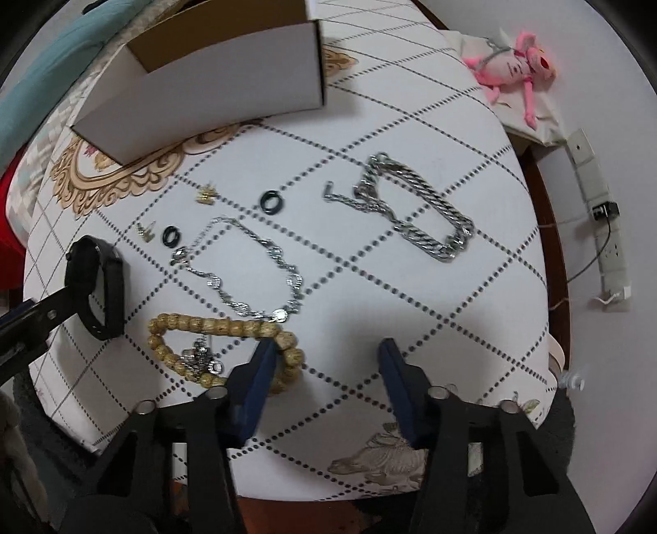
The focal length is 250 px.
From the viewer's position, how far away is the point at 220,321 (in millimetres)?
128

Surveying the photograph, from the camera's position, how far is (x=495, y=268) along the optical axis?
12.6 centimetres

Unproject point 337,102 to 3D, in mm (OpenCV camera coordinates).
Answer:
(7, -121, 143)

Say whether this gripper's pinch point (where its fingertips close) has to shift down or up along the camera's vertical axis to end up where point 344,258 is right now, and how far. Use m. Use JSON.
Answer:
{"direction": "up", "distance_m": 0.047}

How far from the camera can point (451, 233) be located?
12.9 centimetres

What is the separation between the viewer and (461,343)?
123 millimetres

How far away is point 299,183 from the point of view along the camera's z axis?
13.6 cm

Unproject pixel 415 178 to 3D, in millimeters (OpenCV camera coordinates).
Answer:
(52, -59, 134)

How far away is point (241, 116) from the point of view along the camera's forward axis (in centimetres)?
13.8

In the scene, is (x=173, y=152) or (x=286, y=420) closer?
(x=286, y=420)

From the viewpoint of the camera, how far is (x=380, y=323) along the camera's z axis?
4.97 inches

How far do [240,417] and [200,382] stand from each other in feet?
0.233

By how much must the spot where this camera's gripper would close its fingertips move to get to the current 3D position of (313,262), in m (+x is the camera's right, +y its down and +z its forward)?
(-0.008, -0.045, 0.002)

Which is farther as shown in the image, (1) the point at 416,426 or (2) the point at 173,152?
(2) the point at 173,152

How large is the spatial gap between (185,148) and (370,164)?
130 millimetres

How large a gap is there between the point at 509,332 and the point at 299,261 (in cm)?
13.1

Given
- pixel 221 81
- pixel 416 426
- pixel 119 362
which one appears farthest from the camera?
pixel 119 362

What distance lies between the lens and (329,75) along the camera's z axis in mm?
147

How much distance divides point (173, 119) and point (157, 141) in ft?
0.095

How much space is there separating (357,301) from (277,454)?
3.98 inches

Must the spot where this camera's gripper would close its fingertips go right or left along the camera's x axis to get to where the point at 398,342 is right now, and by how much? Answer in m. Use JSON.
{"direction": "right", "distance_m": 0.036}

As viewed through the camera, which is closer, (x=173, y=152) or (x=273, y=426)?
(x=273, y=426)

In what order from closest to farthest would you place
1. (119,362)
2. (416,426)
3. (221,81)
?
(416,426) < (221,81) < (119,362)

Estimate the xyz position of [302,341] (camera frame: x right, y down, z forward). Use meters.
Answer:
(-0.013, 0.032, 0.127)

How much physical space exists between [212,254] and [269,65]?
11.4 cm

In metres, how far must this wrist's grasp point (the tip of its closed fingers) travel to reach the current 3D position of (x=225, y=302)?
0.061

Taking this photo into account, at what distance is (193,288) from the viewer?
0.132 meters
